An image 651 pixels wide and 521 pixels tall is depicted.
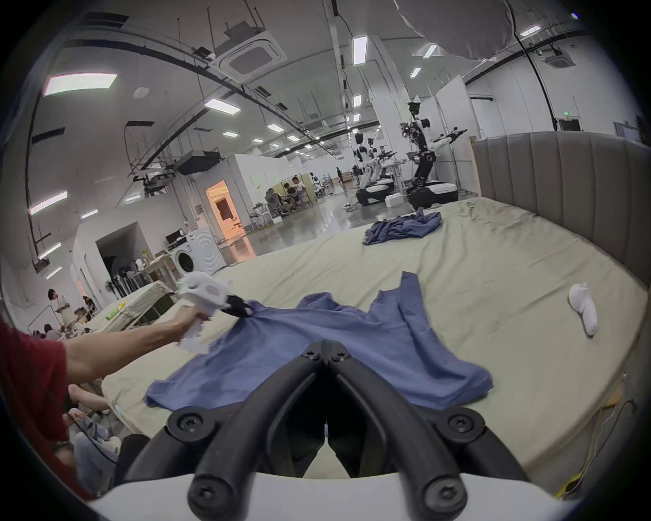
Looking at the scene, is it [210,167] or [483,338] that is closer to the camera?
[483,338]

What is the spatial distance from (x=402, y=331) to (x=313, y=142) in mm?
8014

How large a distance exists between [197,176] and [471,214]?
346.13 inches

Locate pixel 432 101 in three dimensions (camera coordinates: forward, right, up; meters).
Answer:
(2.347, 1.854, 2.766)

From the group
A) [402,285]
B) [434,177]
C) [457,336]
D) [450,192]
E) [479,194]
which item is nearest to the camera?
[457,336]

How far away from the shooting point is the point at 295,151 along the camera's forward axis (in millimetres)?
6997

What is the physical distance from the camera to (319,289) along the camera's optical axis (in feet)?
1.985

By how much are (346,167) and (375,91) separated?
318.8 centimetres

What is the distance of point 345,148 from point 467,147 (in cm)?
574.1

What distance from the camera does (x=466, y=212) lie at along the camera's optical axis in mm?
780

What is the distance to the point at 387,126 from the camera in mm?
4909

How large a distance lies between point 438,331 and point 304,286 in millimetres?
447

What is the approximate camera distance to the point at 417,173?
2.350m

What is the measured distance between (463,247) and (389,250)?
0.885 feet

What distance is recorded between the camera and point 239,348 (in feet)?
1.407

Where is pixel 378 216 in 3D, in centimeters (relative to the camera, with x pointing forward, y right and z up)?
(302.7, 85.3, 70.3)

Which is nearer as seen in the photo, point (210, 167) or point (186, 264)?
point (186, 264)

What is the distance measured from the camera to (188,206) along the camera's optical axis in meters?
6.395

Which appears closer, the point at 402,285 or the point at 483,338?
the point at 483,338

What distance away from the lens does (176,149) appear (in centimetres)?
543.1

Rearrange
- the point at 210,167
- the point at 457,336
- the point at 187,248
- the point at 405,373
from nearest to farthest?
1. the point at 405,373
2. the point at 457,336
3. the point at 187,248
4. the point at 210,167

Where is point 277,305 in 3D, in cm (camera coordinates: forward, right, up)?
(59.5, -15.1, -14.1)

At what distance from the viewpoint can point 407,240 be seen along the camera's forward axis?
72.7 cm
